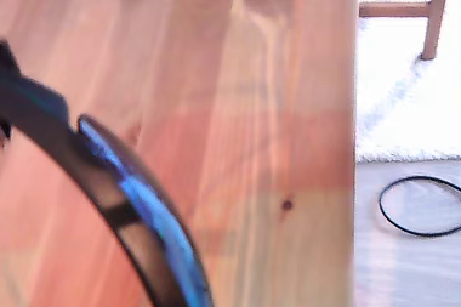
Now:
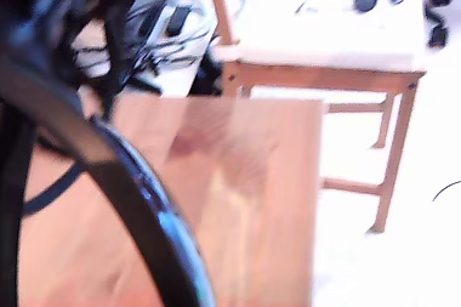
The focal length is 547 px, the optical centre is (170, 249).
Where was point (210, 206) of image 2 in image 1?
[231, 34]
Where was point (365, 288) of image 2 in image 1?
[416, 123]
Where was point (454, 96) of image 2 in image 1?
out of view
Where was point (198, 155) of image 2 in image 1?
out of view
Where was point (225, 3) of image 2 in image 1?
out of view
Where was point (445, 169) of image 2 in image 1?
out of view
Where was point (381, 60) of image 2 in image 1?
out of view
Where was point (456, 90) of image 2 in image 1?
out of view
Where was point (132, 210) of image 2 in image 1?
moved
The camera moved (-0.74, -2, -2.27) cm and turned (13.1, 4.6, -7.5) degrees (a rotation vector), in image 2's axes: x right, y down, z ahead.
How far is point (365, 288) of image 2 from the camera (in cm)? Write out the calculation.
Same point in image 1: (416, 123)
Lens distortion: small
Corrected for the turn = (416, 123) rotated by (-13.1, -4.6, 7.5) degrees = (366, 280)
Disparity in y = 280 - 288 = -8 px, too small to triangulate
Estimated depth ~ 152.5 cm
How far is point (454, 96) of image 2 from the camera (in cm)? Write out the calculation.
Same point in image 1: out of view, so can't triangulate
Estimated depth ~ 212.9 cm
